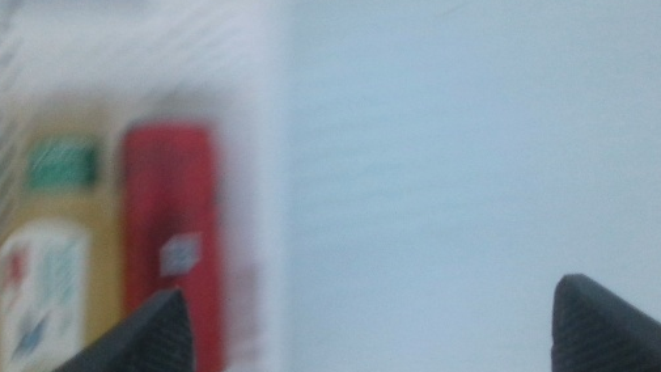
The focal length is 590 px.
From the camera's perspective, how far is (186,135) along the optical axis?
329mm

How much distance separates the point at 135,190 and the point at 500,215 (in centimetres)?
23.3

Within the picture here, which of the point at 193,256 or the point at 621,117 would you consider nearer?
the point at 193,256

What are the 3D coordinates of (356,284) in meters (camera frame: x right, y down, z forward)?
(0.017, 0.066, 0.394)

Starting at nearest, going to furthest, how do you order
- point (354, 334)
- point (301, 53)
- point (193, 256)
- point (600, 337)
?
point (600, 337) → point (193, 256) → point (354, 334) → point (301, 53)

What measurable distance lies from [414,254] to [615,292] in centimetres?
13.5

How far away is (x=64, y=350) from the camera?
0.305 metres

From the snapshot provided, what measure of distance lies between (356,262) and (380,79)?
131 millimetres

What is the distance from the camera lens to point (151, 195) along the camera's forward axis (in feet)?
1.053

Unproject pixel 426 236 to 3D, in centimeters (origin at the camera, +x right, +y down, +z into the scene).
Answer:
(6.4, 3.4, 39.8)

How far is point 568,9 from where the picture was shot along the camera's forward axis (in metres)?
0.422

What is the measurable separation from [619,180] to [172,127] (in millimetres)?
294

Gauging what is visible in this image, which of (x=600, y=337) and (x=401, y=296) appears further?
(x=401, y=296)

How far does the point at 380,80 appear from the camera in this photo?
16.52 inches

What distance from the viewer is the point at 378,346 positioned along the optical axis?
15.20 inches

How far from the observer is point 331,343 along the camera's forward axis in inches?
15.25

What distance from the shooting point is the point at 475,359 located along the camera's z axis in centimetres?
38.2

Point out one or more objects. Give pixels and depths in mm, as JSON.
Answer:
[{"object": "red cola can", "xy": [176, 242], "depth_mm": 318}]
